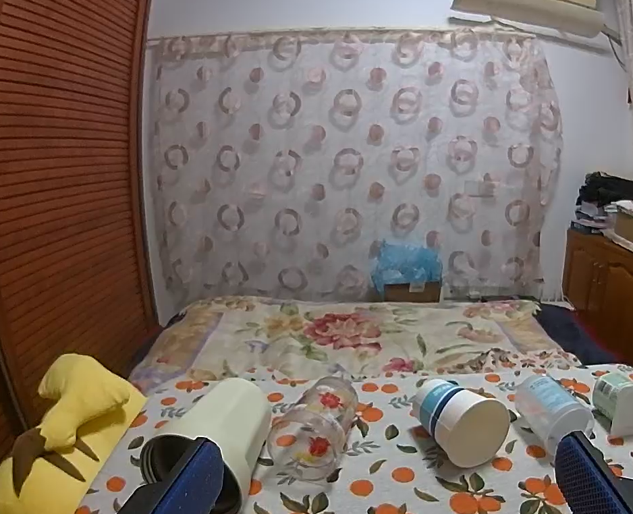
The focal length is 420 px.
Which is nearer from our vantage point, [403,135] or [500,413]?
[500,413]

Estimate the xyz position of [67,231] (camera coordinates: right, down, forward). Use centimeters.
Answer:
(-66.5, -9.2, 96.4)

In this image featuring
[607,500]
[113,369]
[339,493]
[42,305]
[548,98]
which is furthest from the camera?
[548,98]

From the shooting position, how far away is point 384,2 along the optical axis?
6.697 ft

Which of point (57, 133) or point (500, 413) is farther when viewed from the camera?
point (57, 133)

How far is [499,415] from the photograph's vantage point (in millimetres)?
331

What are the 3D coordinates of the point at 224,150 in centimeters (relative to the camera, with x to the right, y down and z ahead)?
(-52.7, -60.1, 225.3)

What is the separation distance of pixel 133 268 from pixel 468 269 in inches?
68.90

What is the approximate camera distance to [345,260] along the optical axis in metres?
2.33

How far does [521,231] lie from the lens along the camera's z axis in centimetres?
215.9

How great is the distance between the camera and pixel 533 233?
7.065 ft

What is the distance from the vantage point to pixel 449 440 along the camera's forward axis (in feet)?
1.05

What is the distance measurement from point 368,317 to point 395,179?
3.311ft

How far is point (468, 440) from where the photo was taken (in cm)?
32.5

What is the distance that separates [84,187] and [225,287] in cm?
141.3

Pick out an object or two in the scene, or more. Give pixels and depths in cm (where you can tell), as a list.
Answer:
- yellow plush toy (61, 444): 48.8 cm
- white square cup (624, 403): 32.7 cm
- cream tumbler (219, 430): 29.8 cm
- blue band (432, 405)
- floral blanket (358, 336): 133.5 cm
- clear plastic cup (553, 413)

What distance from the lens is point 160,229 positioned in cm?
235.4

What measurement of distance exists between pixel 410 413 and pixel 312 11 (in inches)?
90.95
